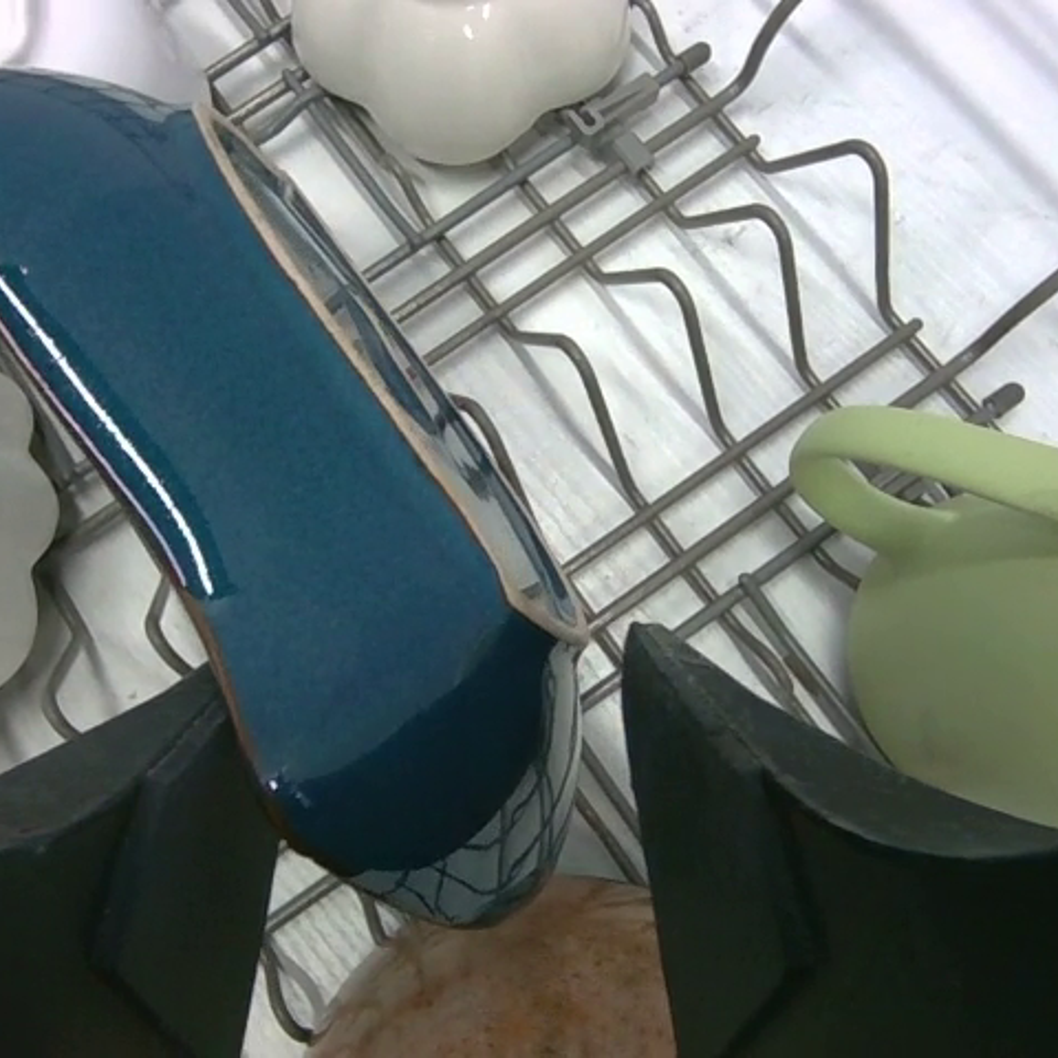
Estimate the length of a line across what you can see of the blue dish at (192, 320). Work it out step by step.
Real span ≈ 13.3 cm
Edges: (57, 75), (531, 891)
Span in the image = √((531 - 57)² + (891 - 75)²) = 944 px
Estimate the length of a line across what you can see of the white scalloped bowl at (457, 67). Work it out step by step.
Real span ≈ 8.3 cm
Edges: (318, 82), (609, 82)
Span in the image = 609 - 318 = 291 px
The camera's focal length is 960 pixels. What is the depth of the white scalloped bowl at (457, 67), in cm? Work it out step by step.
Depth = focal length · real span / span in the image = 960 · 8.3 / 291 = 27.4 cm
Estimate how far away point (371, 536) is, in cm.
12.1
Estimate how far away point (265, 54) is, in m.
0.291
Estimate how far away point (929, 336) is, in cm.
26.0
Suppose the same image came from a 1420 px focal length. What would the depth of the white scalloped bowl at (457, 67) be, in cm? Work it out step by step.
Depth = focal length · real span / span in the image = 1420 · 8.3 / 291 = 40.5 cm
